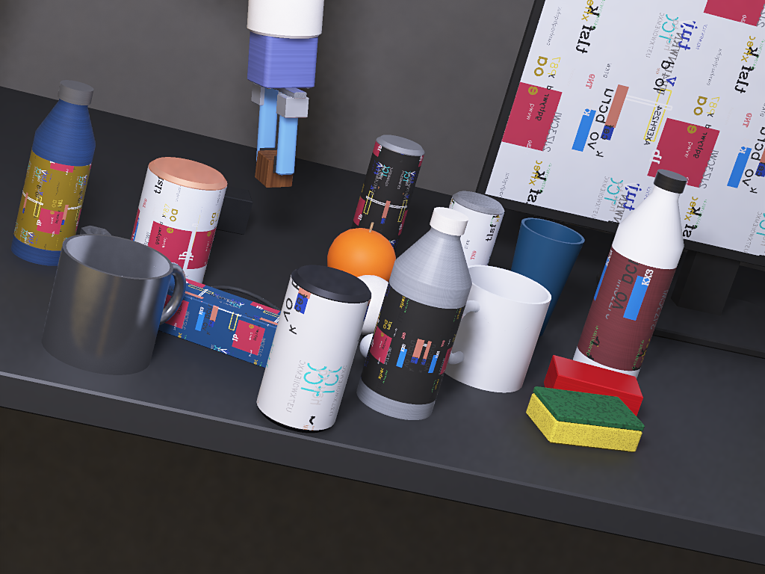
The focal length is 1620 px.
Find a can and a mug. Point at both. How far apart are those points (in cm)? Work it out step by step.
Can: at (388, 186), depth ≈ 169.4 cm
Mug: at (497, 329), depth ≈ 147.0 cm
Offset across the image ≈ 17.4 cm
Depth offset = 169.4 - 147.0 = 22.4 cm
Straight-line distance = √(offset across the image² + depth offset²) = √(17.4² + 22.4²) = 28.4 cm
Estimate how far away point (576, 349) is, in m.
1.628
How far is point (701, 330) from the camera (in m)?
1.804
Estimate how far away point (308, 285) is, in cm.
126.1
